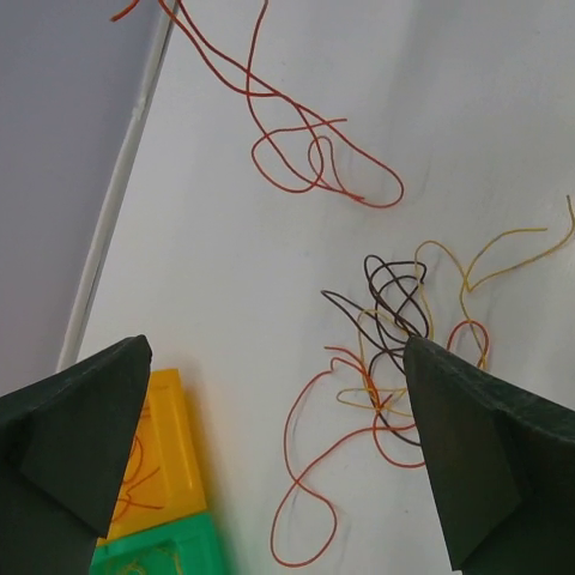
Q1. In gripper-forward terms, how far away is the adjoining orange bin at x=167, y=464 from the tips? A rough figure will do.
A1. I'd say 0.05 m.

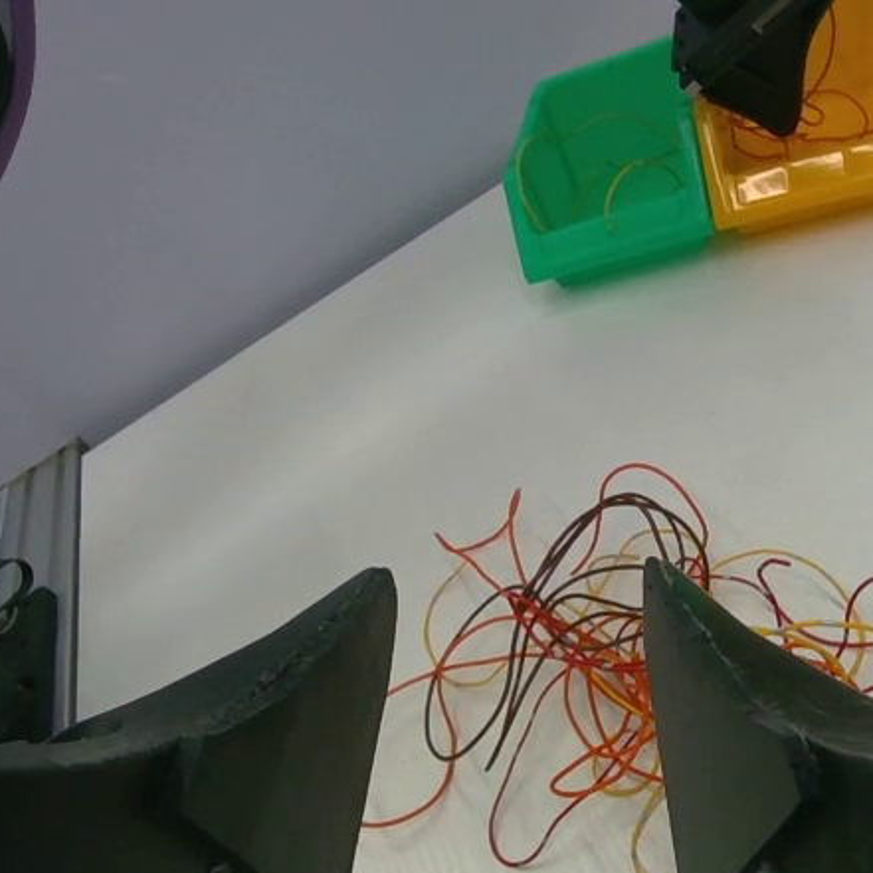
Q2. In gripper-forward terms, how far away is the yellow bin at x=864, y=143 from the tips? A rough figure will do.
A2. I'd say 0.33 m.

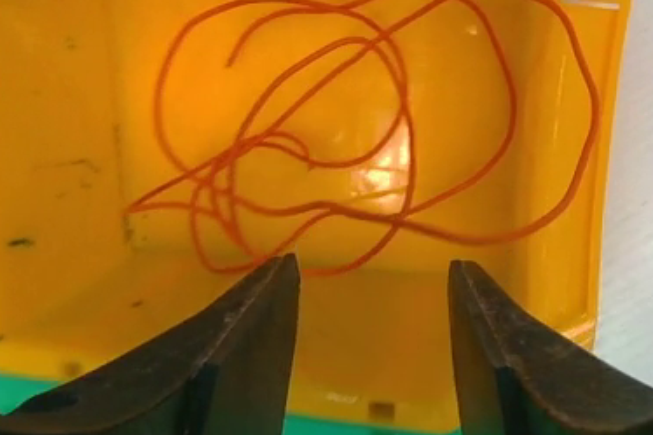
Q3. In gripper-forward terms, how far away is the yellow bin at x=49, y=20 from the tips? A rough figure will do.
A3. I'd say 0.09 m.

